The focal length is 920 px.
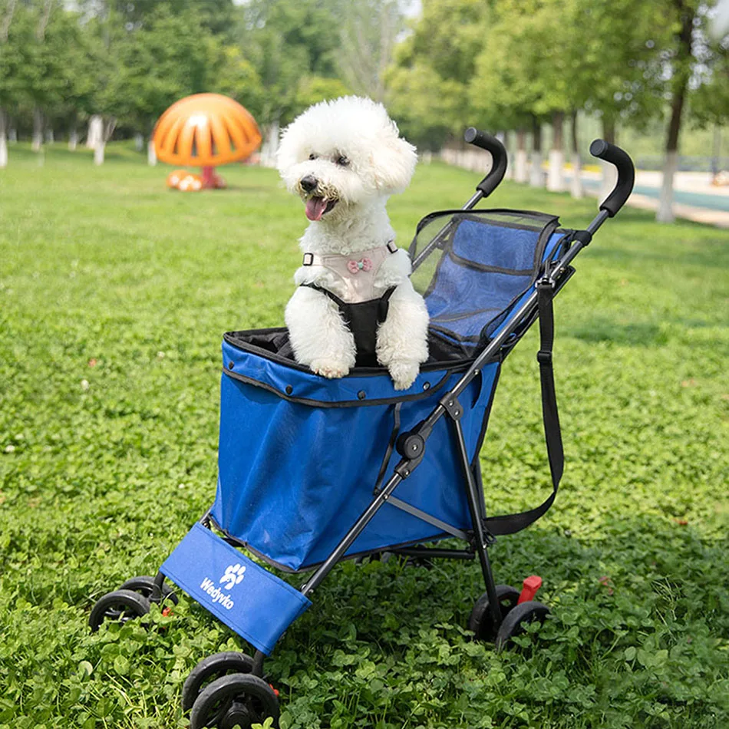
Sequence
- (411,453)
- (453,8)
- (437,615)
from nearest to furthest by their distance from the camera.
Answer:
(411,453)
(437,615)
(453,8)

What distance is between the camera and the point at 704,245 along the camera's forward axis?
15695 mm

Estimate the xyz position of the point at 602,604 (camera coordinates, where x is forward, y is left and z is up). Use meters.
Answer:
(3.55, -0.91, -0.92)

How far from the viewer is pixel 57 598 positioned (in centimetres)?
337

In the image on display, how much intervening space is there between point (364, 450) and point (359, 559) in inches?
43.8

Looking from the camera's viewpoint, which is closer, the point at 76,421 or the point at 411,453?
the point at 411,453

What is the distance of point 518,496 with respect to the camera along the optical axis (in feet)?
15.2

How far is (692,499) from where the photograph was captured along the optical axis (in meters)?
4.64

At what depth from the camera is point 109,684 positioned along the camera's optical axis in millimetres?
2846

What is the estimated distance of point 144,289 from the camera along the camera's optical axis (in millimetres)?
8500

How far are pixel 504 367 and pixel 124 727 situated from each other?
4.58m

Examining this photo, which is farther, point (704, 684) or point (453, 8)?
point (453, 8)

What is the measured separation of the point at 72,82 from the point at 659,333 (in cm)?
3561

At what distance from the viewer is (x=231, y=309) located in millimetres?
7797

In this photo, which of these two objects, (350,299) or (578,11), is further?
(578,11)

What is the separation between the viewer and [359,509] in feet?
9.35

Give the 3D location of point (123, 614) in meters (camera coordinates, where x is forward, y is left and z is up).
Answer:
(3.16, 0.82, -0.86)

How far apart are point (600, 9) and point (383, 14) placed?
151 ft

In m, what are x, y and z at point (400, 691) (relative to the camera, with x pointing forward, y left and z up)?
(2.86, -0.11, -1.01)

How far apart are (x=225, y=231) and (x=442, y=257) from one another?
10.5 meters

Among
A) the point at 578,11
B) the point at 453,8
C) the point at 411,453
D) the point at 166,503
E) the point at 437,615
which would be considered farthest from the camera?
the point at 453,8

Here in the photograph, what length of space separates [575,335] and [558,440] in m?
4.67

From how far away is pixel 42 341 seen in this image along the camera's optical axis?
21.0ft
